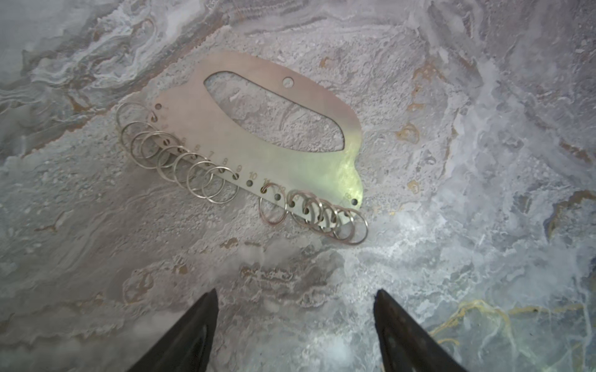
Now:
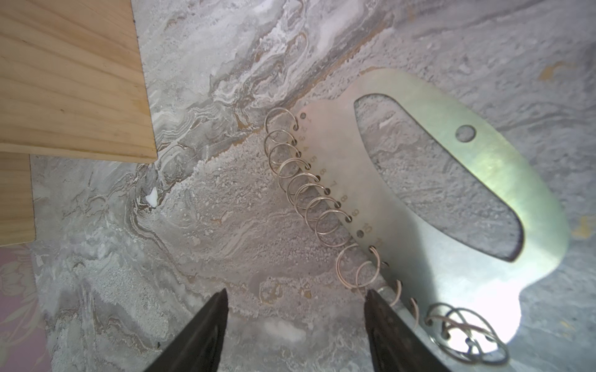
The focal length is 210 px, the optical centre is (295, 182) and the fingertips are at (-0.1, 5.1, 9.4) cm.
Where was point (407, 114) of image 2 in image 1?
[248, 81]
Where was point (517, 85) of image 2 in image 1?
[310, 69]
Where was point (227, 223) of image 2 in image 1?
[66, 226]
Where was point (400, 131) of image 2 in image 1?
[246, 102]
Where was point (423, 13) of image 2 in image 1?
[249, 18]
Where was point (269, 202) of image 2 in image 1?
[126, 187]
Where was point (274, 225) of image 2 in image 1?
[135, 210]
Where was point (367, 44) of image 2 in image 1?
[211, 35]
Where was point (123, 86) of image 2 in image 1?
out of view
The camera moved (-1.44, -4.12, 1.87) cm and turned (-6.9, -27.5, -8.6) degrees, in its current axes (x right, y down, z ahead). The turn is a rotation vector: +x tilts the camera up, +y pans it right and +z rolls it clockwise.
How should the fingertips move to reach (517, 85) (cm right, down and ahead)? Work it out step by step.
In image 1: (310, 69)
Lens distortion: small, but non-square pixels can throw off triangulation
Depth ≈ 9.4 cm
Right of the camera ≈ 10.0 cm
Down from the camera ≈ -4.1 cm
From the fingertips = (right, down, depth) − fingertips = (10.0, -4.1, 9.4) − (-0.1, 5.1, 9.4) = (10.1, -9.2, 0.0) cm
Between the fingers? no
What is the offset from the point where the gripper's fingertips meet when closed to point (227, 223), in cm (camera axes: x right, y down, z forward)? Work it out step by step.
In image 1: (66, 226)
Lens distortion: small
Without the rotation = (66, 226) rotated by (6.9, 27.5, 8.6) degrees = (218, 173)
Parallax in y = 173 − 223 = -50 px
Pixels from centre = 173 − 182 = -9 px
Depth = (focal length × move down − pixels from centre × move ahead) / parallax = (210 × (-4.12) − (-9) × 1.87) / (-50) = (-865.2 − (-16.83)) / (-50) = -848.37 / (-50) = 17.0 cm
Right of the camera ≈ -5.5 cm
Down from the camera ≈ 3.1 cm
From the fingertips = (right, down, depth) − fingertips = (-5.5, 3.1, 17.0) − (-0.1, 5.1, 9.4) = (-5.4, -2.0, 7.6) cm
Between the fingers? no
